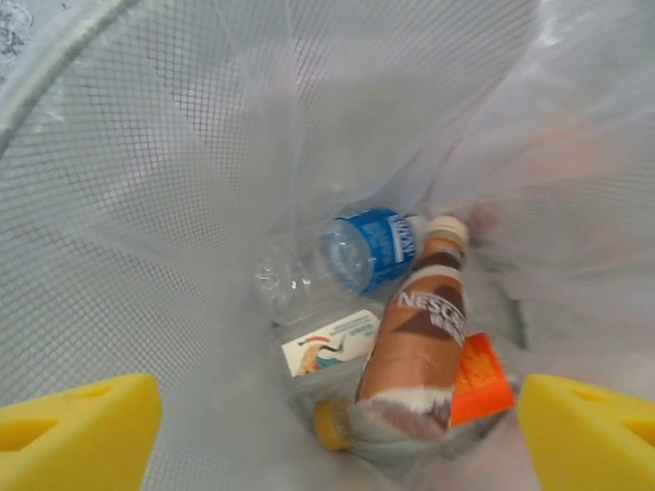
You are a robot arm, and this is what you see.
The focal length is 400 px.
Please check if the fingers are aligned to the brown bottle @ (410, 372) within 2 inches. Return a boolean.
False
